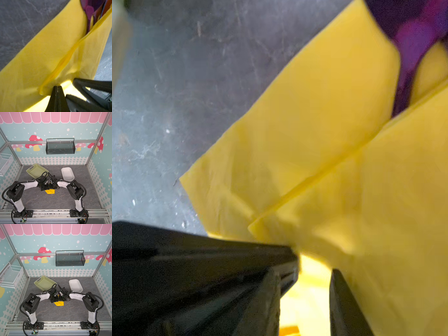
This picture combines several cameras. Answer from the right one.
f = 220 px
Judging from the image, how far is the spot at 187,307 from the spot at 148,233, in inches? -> 1.3 in.
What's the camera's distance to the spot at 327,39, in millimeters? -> 76 mm.
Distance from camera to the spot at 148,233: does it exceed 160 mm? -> No.
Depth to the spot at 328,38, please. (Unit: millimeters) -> 76 mm.
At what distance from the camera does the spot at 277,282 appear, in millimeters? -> 89 mm.
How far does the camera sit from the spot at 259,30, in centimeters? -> 9.4 cm.
